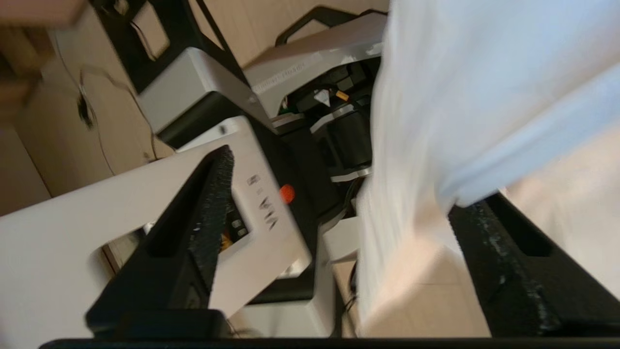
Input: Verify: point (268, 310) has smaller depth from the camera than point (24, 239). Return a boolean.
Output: False
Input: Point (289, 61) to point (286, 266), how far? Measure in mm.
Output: 518 mm
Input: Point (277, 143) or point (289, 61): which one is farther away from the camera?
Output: Point (289, 61)
